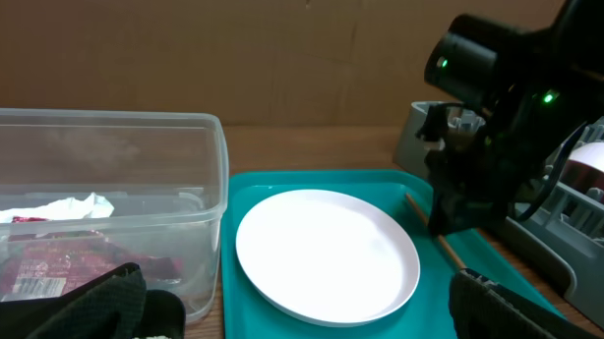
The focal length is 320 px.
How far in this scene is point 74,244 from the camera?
199mm

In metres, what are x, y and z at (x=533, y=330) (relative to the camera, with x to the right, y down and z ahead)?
(0.046, 0.032, 0.064)

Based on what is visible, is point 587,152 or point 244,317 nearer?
point 244,317

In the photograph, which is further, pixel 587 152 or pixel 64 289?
pixel 587 152

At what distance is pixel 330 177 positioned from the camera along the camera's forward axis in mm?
465

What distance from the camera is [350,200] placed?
39.6 cm

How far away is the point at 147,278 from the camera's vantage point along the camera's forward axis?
0.735 ft

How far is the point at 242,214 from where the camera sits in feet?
1.25

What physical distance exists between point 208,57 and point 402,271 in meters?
0.45

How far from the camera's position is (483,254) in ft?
1.21

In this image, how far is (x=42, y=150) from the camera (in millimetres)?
332

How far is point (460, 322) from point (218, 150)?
24.1 cm

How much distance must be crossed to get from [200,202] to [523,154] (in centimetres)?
32.8

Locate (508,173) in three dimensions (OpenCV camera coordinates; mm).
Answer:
(177, 3, 274)

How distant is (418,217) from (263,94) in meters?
0.35

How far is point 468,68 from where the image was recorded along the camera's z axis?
0.866ft

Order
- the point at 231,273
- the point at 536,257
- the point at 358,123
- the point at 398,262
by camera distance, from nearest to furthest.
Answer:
the point at 231,273 < the point at 398,262 < the point at 536,257 < the point at 358,123

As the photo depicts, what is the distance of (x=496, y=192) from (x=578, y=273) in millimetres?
145

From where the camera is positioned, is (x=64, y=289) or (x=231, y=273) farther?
(x=231, y=273)

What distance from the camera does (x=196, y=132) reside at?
356 mm

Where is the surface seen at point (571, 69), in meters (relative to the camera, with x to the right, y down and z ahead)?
(0.188, -0.070, 0.223)

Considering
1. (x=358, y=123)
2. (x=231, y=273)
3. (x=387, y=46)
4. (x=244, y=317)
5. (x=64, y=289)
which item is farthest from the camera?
(x=358, y=123)

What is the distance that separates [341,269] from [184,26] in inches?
17.20
